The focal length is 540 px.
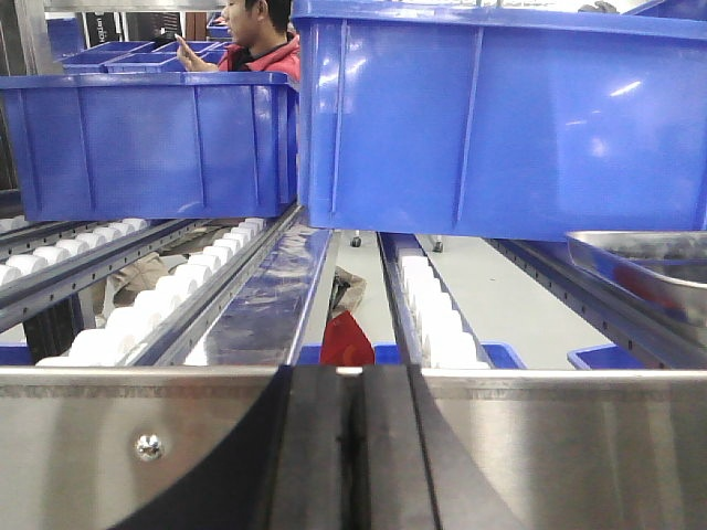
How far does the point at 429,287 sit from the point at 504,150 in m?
0.134

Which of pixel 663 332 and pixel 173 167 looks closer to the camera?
pixel 663 332

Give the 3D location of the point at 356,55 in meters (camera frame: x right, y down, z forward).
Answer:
(0.011, -0.141, 0.417)

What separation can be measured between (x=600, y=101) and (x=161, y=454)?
1.325 feet

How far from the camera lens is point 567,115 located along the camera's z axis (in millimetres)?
430

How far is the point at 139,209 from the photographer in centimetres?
69.1

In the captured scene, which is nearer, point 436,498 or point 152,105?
point 436,498

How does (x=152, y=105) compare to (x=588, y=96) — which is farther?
(x=152, y=105)

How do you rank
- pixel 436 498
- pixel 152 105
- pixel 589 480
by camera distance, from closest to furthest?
pixel 436 498
pixel 589 480
pixel 152 105

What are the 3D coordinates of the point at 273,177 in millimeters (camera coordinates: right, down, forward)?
(-89, -83, 711)

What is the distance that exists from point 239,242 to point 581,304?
0.328 meters

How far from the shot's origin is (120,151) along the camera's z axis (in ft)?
2.191

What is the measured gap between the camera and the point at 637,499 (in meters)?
0.165

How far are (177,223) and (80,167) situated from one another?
13.3cm

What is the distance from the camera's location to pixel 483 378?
17.0 cm

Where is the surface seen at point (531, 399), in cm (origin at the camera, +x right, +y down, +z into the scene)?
(5.8, 4.8, 16.8)

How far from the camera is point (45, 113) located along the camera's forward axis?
25.77 inches

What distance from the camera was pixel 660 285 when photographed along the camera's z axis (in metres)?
0.283

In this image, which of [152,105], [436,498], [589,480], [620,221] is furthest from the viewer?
[152,105]

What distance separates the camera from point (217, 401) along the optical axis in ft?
0.544

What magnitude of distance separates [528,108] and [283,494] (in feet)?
1.346

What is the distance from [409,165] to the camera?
44.6 centimetres

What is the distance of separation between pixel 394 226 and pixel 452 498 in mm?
396
